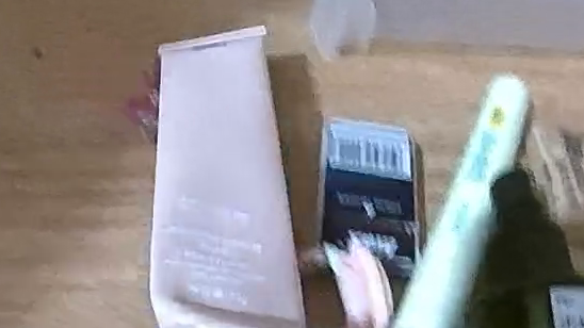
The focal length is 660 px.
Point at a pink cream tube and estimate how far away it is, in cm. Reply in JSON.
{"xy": [225, 266], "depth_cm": 12.8}
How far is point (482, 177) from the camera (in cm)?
17.5
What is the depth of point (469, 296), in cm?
15.5
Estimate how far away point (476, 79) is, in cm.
22.5
